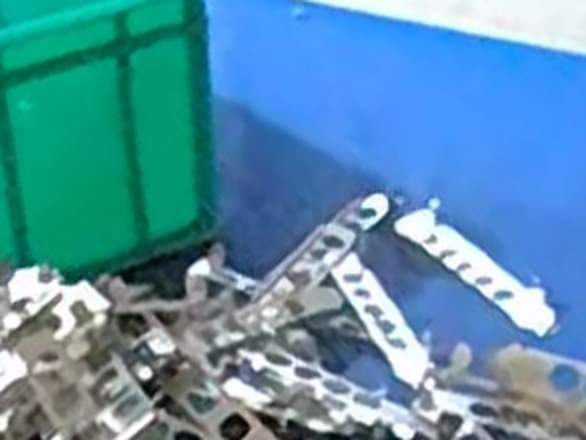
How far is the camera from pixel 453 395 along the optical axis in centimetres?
67.5

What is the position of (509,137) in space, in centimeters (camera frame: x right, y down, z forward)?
(12.3, -4.7, 94.1)

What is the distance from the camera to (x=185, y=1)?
2.645ft

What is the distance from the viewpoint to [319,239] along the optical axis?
821mm

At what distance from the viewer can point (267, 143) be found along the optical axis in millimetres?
991

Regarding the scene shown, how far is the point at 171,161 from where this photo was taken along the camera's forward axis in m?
0.843

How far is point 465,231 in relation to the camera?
85.3 centimetres

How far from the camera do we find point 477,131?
95.6 cm

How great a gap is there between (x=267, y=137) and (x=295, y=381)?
317 mm

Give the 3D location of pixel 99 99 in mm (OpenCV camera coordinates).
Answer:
(-97, -61, 800)

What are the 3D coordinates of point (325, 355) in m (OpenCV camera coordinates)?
(0.015, 0.063, 0.749)

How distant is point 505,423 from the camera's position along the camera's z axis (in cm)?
66.2

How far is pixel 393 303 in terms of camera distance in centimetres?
79.0
